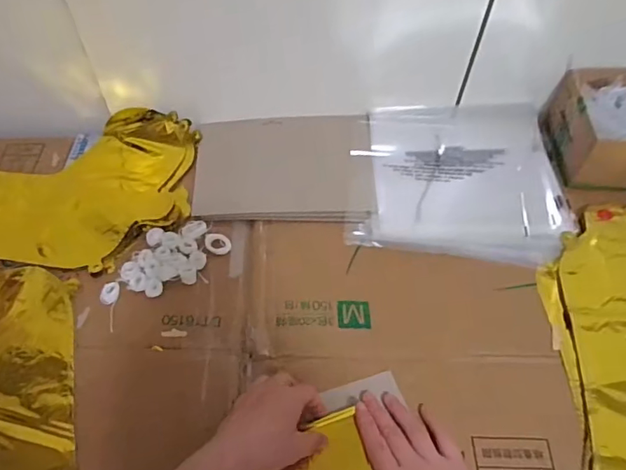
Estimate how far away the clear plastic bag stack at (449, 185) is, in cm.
59.4
